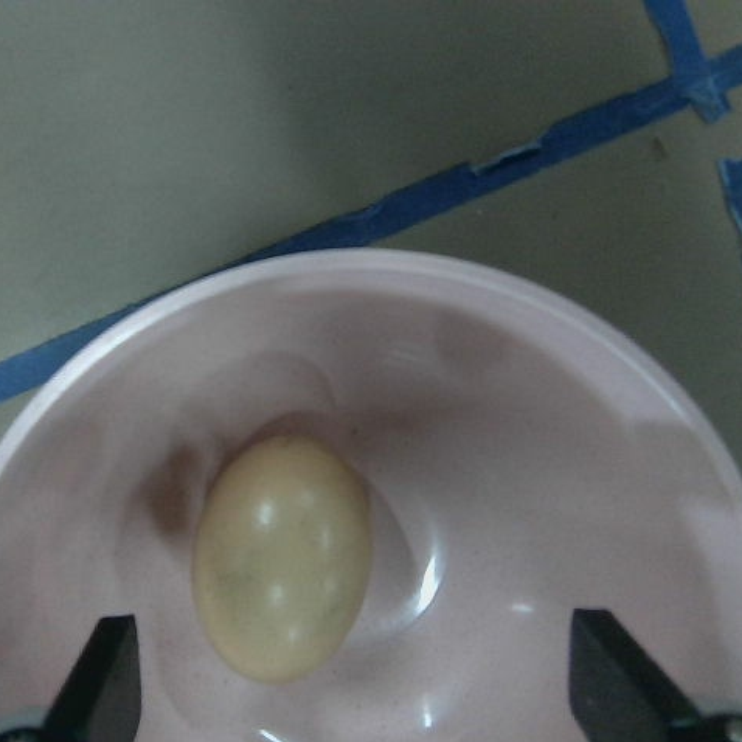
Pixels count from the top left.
- the brown egg at (283, 558) lateral offset: Left: 0.015 metres.
- lateral move to align with the pink bowl at (537, 404): Right: 0.046 metres.
- fingertips to the pink bowl at (537, 404) along approach axis: 0.017 metres.
